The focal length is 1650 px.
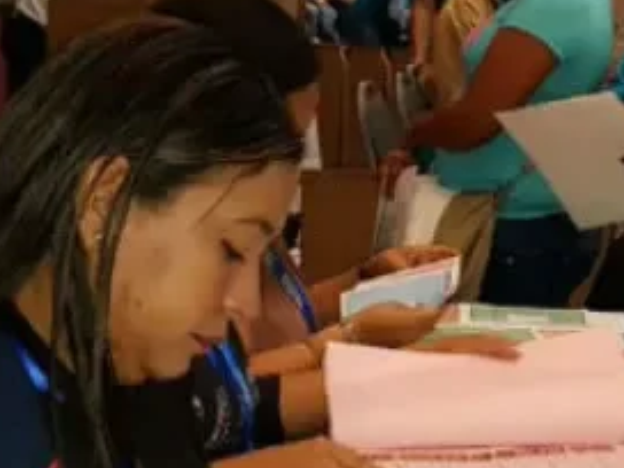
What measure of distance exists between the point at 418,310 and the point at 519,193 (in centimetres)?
84

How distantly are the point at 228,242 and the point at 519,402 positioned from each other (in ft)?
2.41

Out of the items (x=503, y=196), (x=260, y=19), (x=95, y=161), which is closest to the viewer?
(x=95, y=161)

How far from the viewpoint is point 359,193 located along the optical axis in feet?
13.3

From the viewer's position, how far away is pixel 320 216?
4111 mm

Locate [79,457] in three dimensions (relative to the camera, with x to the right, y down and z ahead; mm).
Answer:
(-151, 146, 1113)

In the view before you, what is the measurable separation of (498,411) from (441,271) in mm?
429

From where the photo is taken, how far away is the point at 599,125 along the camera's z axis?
2.41m

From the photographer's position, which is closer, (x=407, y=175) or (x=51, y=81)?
(x=51, y=81)

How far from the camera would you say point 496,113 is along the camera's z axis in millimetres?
2698

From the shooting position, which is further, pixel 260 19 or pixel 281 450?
pixel 260 19

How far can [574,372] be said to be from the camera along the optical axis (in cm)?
181

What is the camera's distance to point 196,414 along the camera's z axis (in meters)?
1.57

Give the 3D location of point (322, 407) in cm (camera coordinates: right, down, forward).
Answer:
(1, 20, 189)

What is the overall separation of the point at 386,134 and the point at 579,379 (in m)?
2.28

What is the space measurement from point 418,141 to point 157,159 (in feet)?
6.51

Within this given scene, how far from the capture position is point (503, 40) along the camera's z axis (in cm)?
286

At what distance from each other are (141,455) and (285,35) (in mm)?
887

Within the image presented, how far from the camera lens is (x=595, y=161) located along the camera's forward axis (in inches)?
99.1

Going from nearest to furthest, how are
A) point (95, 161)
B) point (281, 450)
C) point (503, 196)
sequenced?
point (95, 161) < point (281, 450) < point (503, 196)

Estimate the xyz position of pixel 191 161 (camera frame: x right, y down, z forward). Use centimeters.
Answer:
(-8, -5, 109)

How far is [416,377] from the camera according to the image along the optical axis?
1.83m
